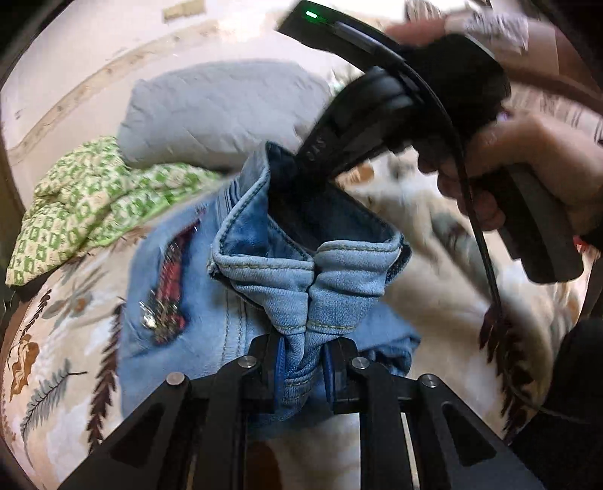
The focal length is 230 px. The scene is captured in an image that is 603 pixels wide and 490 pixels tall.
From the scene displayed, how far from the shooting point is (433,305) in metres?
0.17

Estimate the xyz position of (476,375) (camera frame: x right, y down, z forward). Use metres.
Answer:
(0.129, 0.086, 0.117)

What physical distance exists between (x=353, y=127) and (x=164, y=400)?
120mm

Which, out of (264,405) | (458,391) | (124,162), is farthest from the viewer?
(124,162)

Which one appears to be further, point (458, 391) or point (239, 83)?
point (239, 83)

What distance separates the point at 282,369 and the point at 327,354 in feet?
0.06

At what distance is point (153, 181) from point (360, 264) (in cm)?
55.3

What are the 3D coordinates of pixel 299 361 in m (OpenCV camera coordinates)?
(0.000, 0.045, 0.095)

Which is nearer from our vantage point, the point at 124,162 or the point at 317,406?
the point at 317,406

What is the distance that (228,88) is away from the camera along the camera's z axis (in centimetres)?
44.6

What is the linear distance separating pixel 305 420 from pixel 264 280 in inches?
3.99

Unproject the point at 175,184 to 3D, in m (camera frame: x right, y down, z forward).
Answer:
(-0.290, -0.175, 0.463)

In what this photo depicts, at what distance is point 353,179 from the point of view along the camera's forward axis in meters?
0.39

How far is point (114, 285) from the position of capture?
255 mm

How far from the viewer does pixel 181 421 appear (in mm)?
49

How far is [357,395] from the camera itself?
0.07m

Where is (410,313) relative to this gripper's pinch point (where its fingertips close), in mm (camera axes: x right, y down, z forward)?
(90, 9, 40)

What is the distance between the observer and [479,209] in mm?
92

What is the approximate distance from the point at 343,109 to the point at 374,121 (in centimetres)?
1.4

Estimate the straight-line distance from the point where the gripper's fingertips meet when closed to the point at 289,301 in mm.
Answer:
45

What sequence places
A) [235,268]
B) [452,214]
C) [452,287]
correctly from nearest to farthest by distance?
[235,268] < [452,287] < [452,214]

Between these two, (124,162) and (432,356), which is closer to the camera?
(432,356)

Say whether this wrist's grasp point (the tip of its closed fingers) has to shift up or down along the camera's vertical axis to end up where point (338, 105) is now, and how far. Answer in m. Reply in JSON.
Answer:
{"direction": "up", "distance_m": 0.098}

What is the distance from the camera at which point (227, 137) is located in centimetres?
43.5

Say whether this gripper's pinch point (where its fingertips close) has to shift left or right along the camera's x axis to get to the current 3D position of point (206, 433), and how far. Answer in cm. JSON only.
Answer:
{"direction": "left", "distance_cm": 2.4}

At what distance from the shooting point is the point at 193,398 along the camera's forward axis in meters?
0.06

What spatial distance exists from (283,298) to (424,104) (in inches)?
3.72
